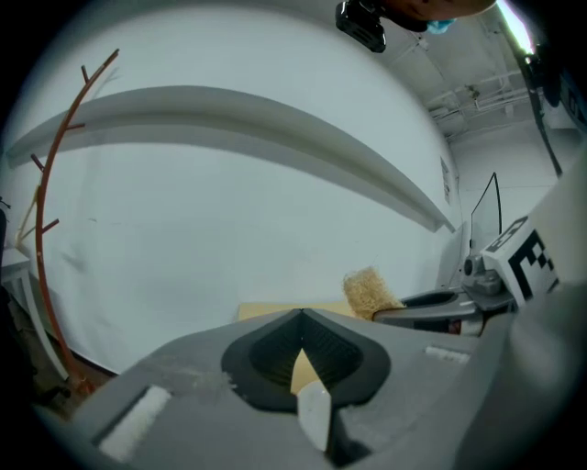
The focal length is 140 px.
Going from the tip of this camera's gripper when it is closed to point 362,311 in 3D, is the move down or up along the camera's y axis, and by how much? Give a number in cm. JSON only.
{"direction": "down", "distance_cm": 3.2}

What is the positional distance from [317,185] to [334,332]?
0.573 metres

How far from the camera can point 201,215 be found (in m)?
0.422

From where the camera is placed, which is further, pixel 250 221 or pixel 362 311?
pixel 250 221

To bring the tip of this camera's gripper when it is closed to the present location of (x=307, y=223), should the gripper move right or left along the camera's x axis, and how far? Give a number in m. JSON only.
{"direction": "right", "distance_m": 0.041}

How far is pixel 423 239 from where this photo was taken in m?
0.937

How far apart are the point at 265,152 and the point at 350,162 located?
0.410 metres

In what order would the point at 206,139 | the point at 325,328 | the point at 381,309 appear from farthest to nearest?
the point at 206,139 → the point at 381,309 → the point at 325,328

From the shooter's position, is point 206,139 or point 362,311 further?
point 206,139

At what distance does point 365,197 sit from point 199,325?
37.80 inches

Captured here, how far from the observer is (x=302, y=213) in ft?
1.805

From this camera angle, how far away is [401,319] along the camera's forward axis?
95mm

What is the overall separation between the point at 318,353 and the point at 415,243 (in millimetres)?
1227

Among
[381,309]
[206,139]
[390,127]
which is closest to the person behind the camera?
[381,309]

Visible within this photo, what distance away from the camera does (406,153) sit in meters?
0.620

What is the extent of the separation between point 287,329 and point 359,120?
760 mm

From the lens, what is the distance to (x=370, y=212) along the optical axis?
0.677 meters

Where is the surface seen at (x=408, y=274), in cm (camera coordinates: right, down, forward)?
(85.7, 27.6, 86.4)

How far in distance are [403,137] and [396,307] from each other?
102.8 centimetres

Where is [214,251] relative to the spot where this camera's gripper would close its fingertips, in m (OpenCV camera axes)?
(-0.296, -0.006, 0.337)

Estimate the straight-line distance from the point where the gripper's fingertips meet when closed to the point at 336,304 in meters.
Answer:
0.549

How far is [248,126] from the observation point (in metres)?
0.439

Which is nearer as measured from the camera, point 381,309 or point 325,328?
point 325,328

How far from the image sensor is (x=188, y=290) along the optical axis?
0.418 m

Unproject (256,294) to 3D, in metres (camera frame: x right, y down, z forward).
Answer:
(-0.154, 0.221, 0.508)

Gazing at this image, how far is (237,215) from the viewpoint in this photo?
466 millimetres

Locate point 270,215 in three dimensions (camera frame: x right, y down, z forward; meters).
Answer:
(-0.096, -0.084, 0.506)
